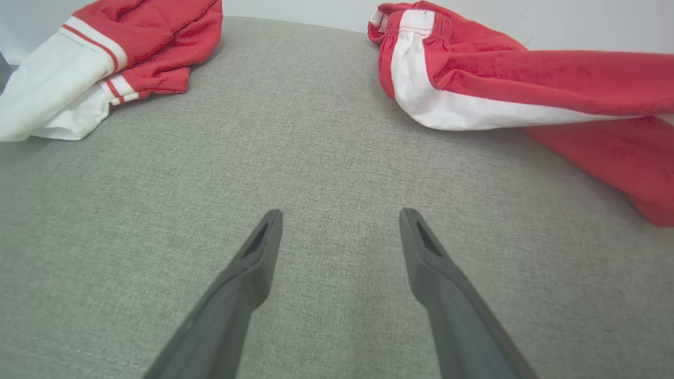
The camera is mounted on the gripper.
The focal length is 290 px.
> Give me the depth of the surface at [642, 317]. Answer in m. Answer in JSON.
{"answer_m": 0.148}
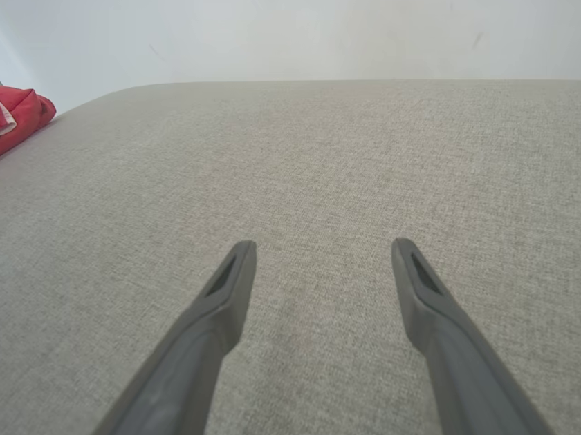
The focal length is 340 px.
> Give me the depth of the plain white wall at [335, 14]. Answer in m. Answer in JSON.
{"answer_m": 0.482}
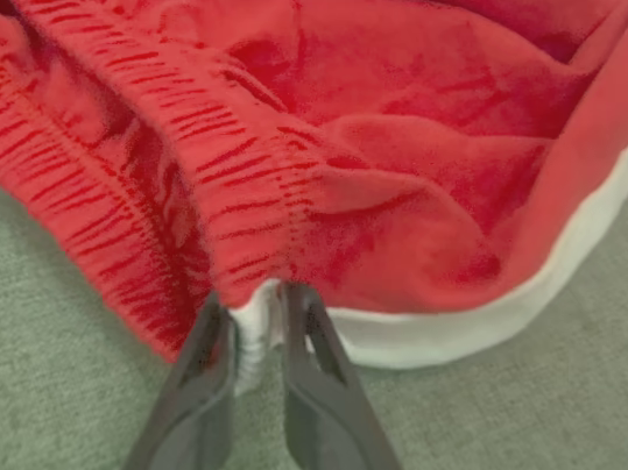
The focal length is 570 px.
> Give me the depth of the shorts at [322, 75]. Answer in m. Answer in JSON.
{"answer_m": 0.157}
